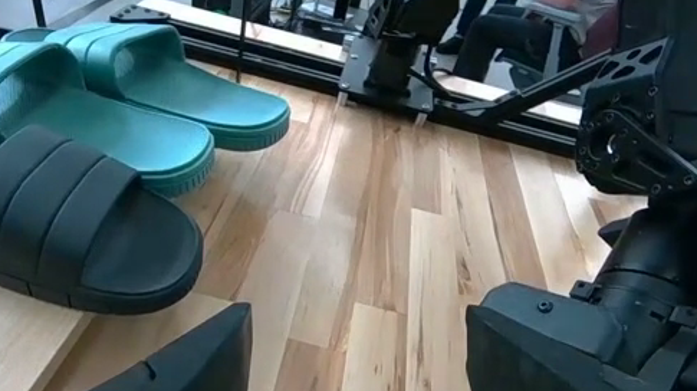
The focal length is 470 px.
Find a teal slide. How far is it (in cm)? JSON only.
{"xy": [140, 72], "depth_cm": 40.2}
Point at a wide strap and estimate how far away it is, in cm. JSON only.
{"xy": [40, 193], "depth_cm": 24.7}
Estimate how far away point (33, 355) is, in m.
0.241
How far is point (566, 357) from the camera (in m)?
0.078
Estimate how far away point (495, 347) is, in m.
0.089
